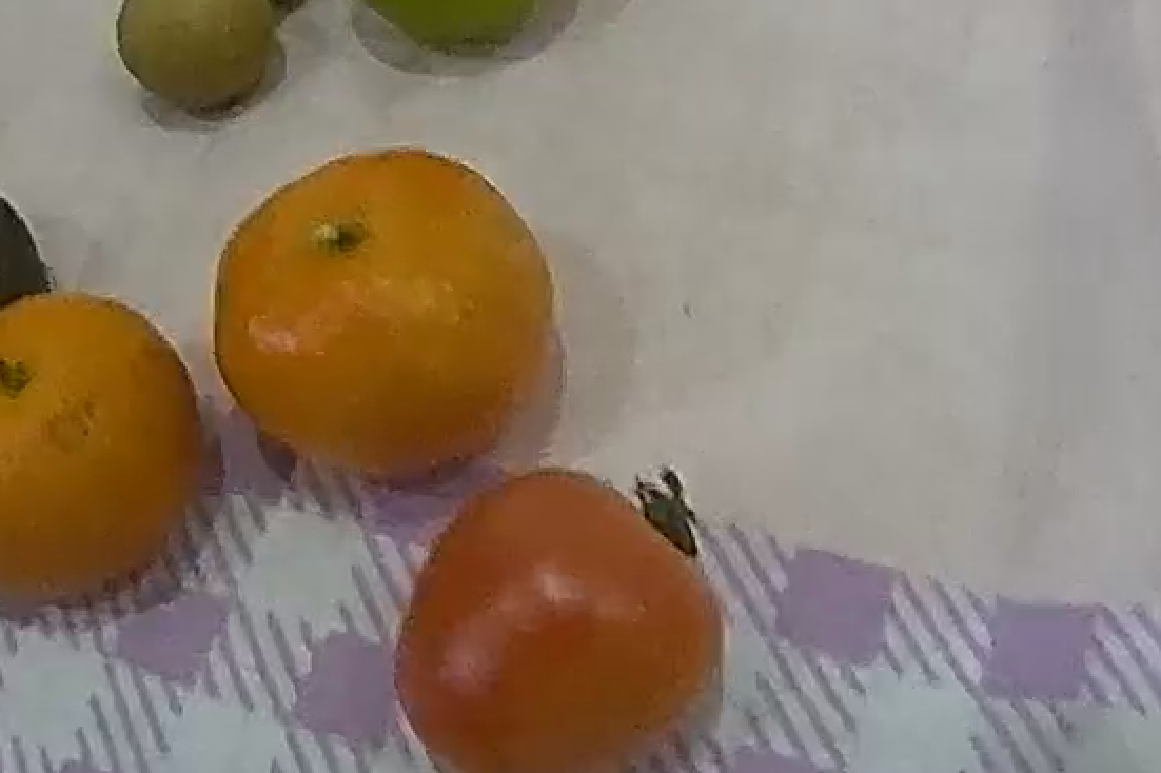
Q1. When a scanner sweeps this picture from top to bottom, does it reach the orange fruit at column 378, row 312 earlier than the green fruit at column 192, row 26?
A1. no

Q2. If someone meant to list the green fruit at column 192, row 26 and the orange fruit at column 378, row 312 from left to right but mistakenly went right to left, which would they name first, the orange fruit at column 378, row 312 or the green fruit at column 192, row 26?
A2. the orange fruit

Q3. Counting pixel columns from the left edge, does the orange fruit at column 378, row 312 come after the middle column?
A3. no

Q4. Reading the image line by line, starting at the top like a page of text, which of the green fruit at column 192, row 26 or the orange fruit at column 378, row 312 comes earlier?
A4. the green fruit

